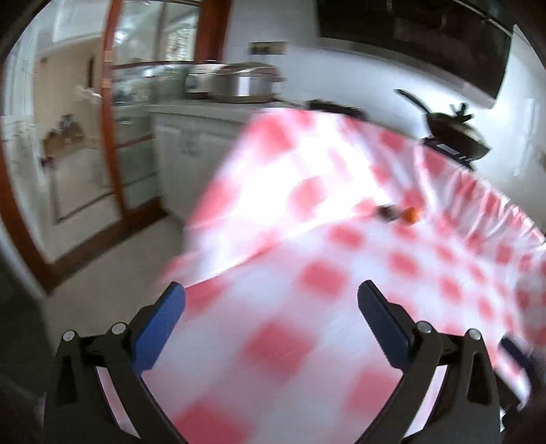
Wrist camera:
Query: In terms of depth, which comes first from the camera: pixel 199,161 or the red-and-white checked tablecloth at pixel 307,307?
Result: The red-and-white checked tablecloth at pixel 307,307 is the nearer one.
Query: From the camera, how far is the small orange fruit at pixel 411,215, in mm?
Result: 404 millimeters.
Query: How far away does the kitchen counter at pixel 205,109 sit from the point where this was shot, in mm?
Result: Looks like 704 millimeters.
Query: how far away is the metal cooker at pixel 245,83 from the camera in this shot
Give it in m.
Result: Maybe 0.796 meters.
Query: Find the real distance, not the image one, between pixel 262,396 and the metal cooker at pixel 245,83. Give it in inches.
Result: Roughly 40.6 inches in a straight line.
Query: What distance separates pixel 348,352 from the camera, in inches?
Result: It's about 7.1 inches away.
